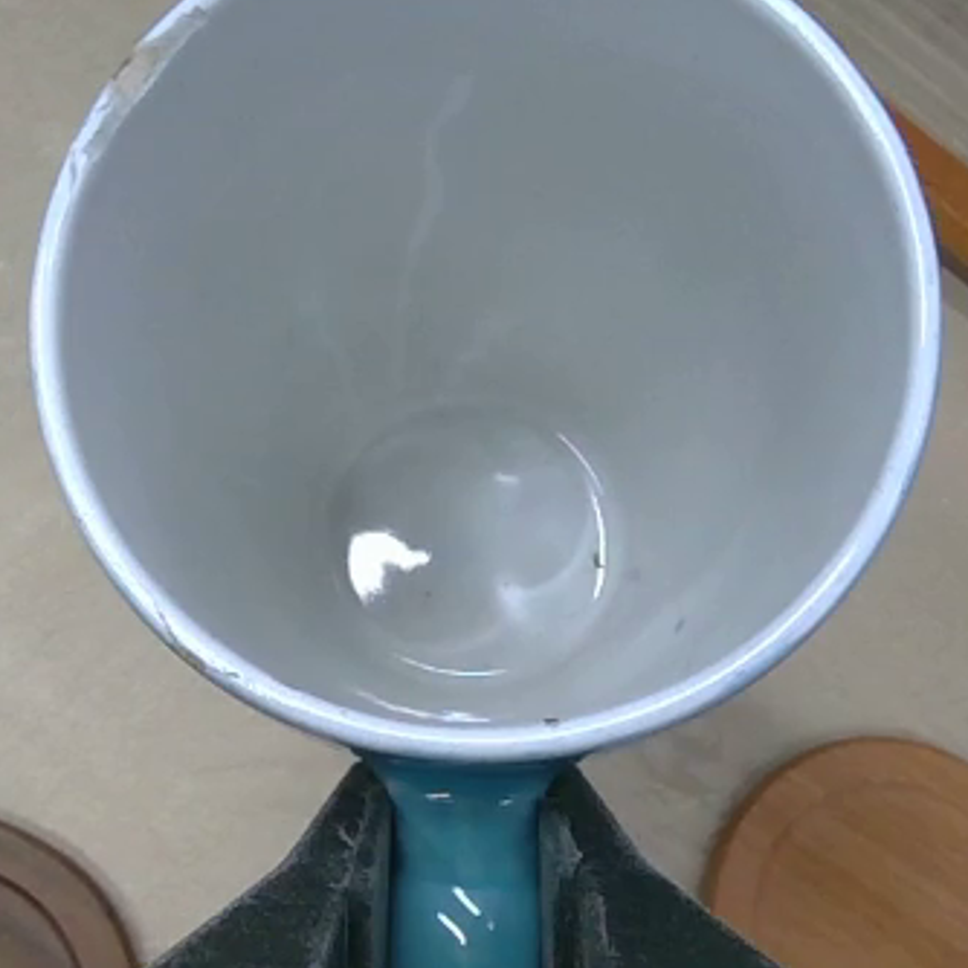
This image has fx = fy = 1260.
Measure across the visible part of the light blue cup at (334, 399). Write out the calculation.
True span ≈ 7.3 cm
Endpoints: (46, 222), (767, 666)
Span in the image = √((767 - 46)² + (666 - 222)²) = 847 px
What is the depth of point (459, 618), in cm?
17.8
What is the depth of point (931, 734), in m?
0.30
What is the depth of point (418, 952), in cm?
11.9
